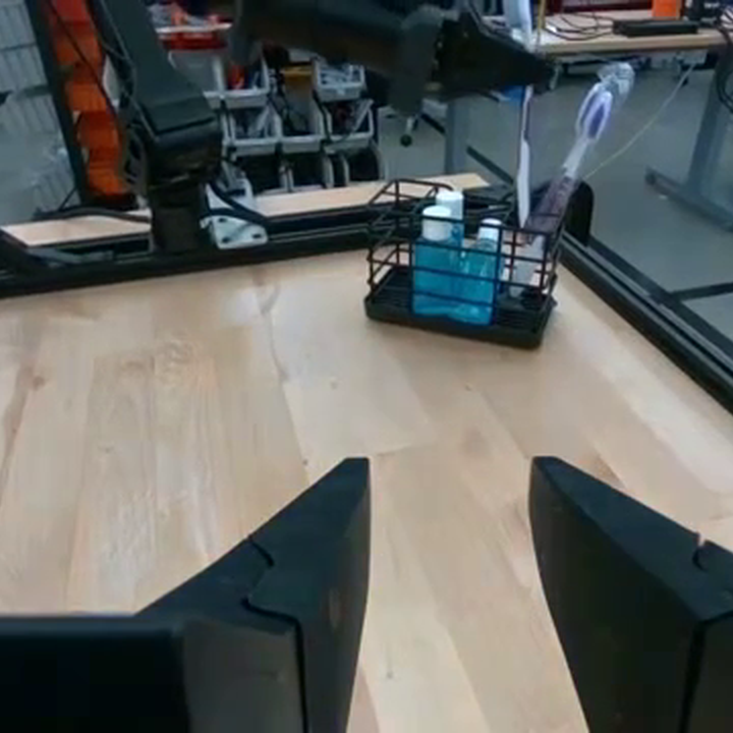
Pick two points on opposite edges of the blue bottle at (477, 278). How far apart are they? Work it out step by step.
True size ≈ 8.3 cm
Edge pixels: (471, 323), (487, 220)
Apparent size = √((487 - 471)² + (323 - 220)²) = 104 px
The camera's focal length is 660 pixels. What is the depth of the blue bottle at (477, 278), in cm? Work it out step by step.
Depth = focal length × true size / apparent size = 660 × 8.3 / 104 = 52.7 cm
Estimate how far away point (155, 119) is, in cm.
56.3
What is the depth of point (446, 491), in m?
0.41
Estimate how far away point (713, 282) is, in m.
2.44
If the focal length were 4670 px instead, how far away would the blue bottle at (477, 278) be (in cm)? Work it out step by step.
Depth = focal length × true size / apparent size = 4670 × 8.3 / 104 = 372.7 cm
